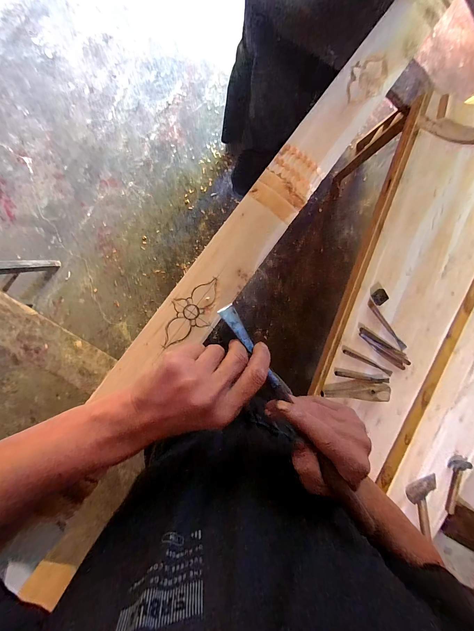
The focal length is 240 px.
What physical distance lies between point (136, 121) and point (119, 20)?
0.515 meters

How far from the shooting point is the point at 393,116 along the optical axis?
1.176 metres

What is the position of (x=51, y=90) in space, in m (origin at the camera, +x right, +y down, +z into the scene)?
(-0.925, -1.125, 1.209)

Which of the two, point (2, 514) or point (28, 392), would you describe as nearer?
point (2, 514)

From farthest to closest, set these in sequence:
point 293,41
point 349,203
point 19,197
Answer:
point 349,203
point 19,197
point 293,41

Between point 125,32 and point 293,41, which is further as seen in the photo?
point 125,32

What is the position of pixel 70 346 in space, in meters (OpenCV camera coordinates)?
(-0.546, 0.102, 0.794)

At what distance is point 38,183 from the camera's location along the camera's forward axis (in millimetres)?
1214

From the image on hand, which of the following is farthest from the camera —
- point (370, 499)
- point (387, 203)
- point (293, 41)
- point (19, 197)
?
point (19, 197)

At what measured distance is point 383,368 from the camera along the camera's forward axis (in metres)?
1.016

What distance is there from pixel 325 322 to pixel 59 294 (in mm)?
1502

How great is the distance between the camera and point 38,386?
1.345 metres

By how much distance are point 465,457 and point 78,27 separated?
291.0 centimetres

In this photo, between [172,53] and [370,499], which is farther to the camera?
[172,53]

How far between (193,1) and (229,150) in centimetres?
86.8

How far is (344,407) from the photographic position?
0.289m

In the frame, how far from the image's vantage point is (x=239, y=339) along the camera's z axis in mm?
265

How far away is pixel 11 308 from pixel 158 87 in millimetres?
1335

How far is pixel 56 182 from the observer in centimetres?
123.0

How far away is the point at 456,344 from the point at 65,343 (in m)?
1.583

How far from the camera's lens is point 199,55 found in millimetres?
1345

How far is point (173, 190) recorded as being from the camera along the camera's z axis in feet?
4.334

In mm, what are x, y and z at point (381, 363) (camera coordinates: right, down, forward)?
(602, 202, 1010)
